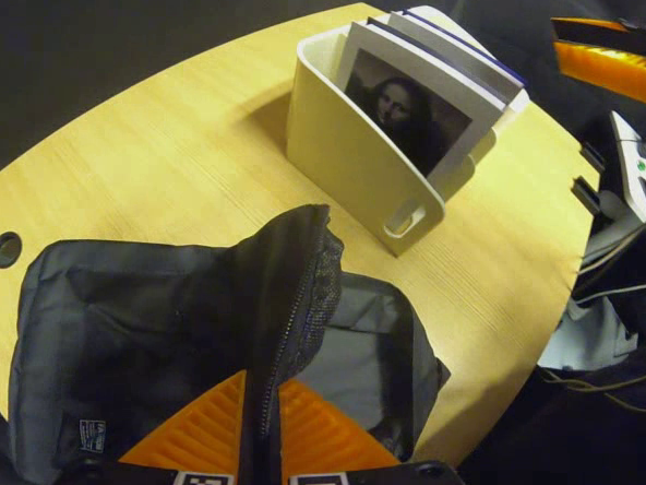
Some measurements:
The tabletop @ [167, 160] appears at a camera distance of 44.0 centimetres.
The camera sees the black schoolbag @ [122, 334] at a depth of 29.1 centimetres.
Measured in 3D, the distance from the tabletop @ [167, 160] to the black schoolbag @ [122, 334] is 28.2 centimetres.
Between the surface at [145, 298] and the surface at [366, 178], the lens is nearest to the surface at [145, 298].
